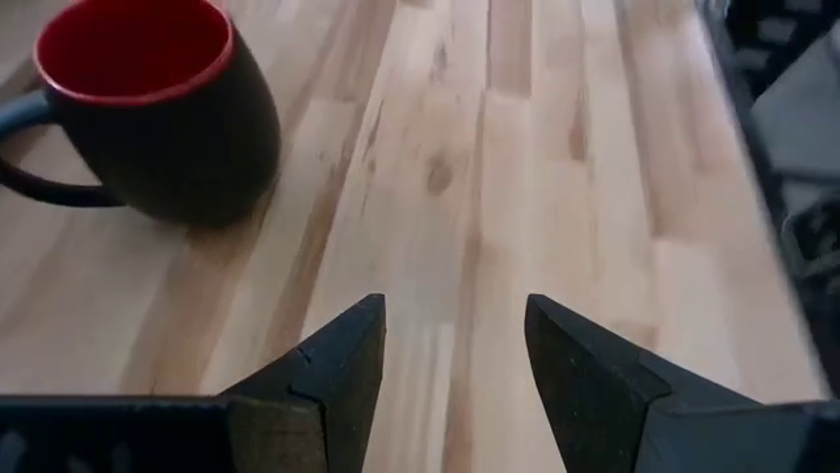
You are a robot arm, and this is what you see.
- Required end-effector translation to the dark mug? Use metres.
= left: 0.127 / up: 0.052 / forward: 0.096
